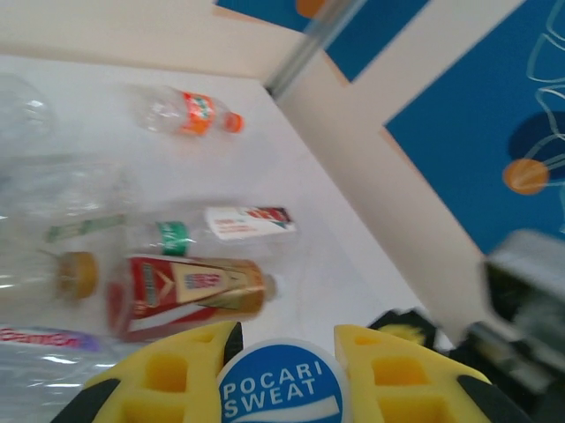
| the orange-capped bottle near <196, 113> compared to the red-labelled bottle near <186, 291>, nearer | The red-labelled bottle. |
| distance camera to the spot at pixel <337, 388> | 7.3 cm. |
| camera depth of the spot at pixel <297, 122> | 80.9 cm. |
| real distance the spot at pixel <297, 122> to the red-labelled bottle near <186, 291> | 59.2 cm. |
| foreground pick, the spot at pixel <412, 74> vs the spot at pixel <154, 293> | The spot at pixel <154, 293>. |
